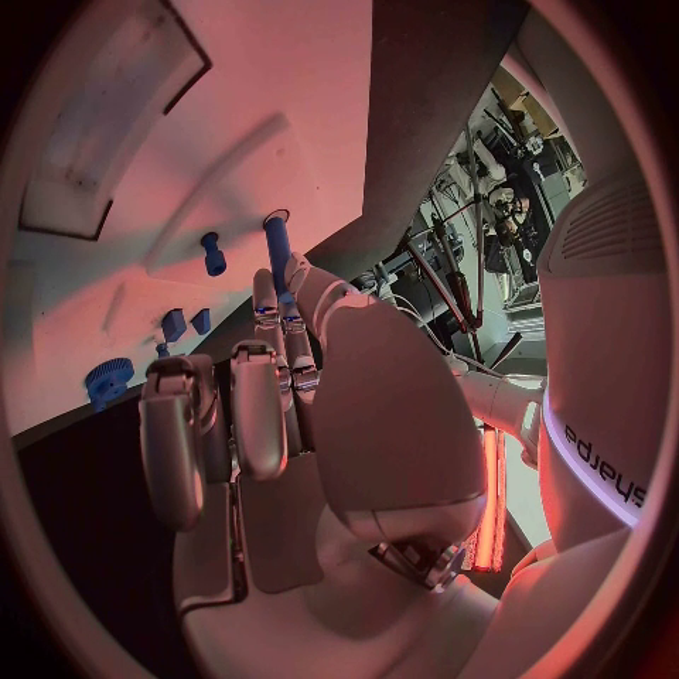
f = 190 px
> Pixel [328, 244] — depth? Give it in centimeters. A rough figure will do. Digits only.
25
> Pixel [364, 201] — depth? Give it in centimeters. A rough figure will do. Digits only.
20
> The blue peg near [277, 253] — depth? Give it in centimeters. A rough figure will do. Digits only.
12
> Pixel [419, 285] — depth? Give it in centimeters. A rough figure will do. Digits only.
138
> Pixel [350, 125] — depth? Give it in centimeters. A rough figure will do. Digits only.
9
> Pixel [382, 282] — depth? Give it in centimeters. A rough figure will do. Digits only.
123
